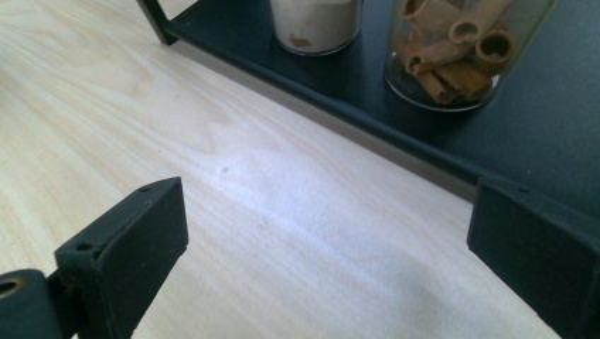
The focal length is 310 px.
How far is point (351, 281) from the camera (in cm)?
13.0
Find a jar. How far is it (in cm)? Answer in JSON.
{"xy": [317, 24], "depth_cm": 17.5}
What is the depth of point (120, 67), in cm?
22.3
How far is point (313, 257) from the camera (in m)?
0.14
